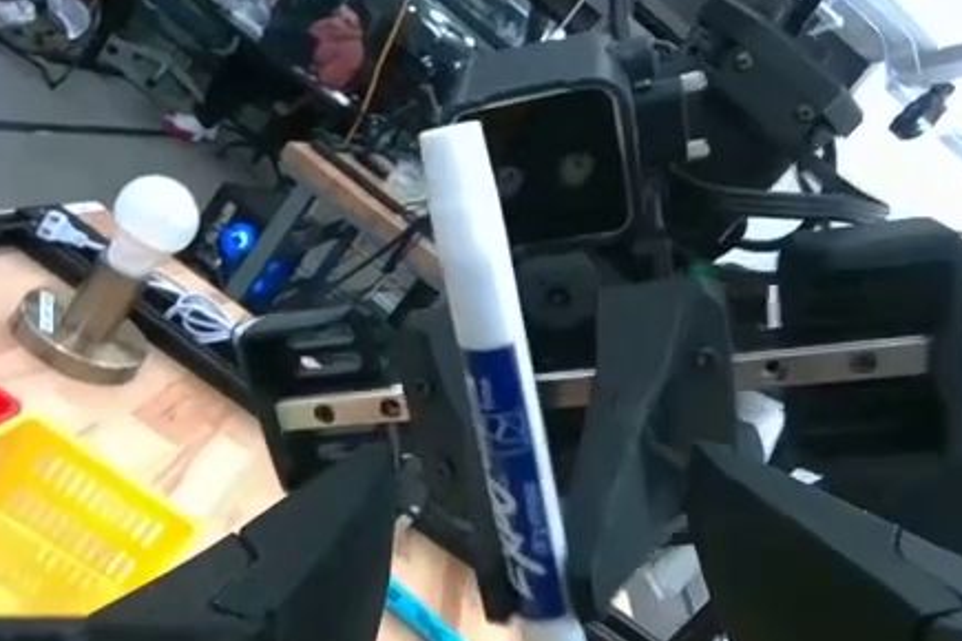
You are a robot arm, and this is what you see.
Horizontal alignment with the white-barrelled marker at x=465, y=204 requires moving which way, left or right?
Left

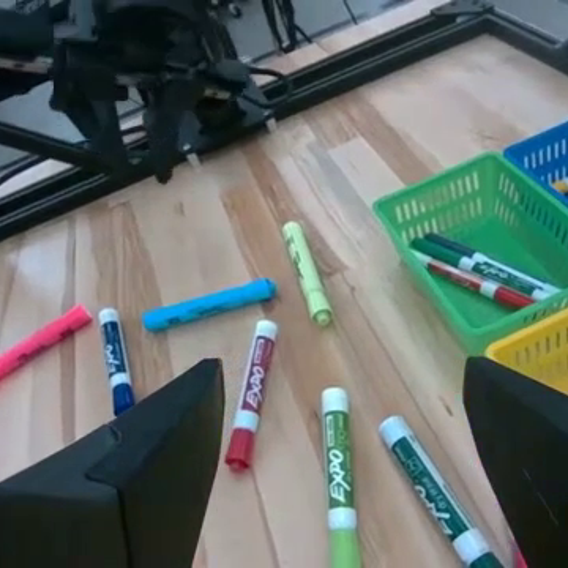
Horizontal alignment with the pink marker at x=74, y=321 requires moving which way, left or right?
Left

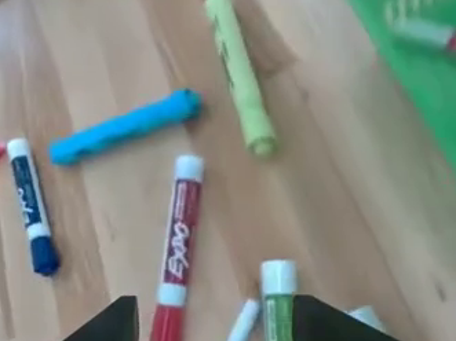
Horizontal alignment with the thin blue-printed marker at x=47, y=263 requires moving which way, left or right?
Left

